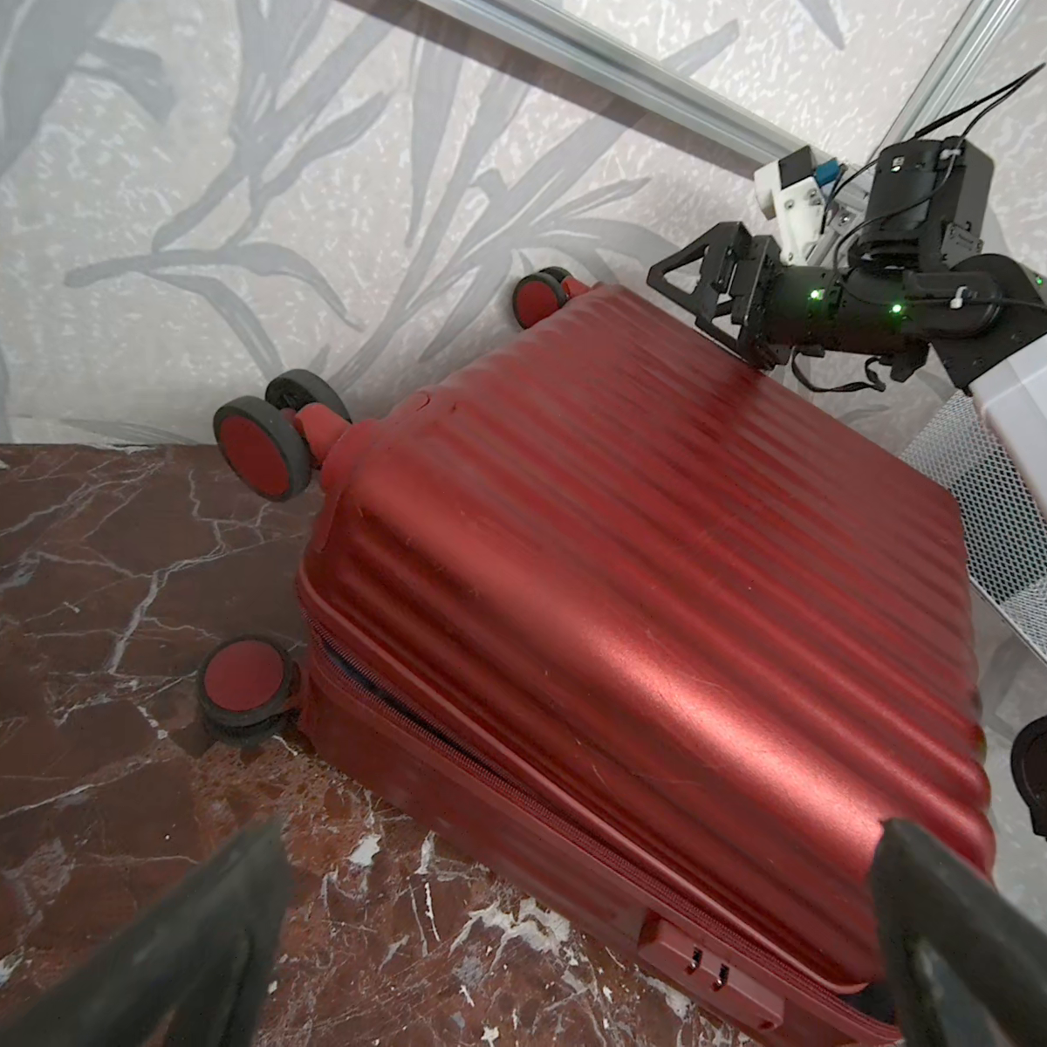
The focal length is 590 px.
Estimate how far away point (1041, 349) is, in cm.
33.0
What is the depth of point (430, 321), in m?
0.590
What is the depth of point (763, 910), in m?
0.308
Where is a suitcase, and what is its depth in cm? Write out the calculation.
Location: (635, 591)
Edge pixels: (328, 434), (993, 854)
Apparent span = √((993 - 328)² + (854 - 434)²) = 787 px
Actual span ≈ 38.9 cm
Depth = focal length × actual span / apparent span = 590 × 38.9 / 787 = 29.2 cm
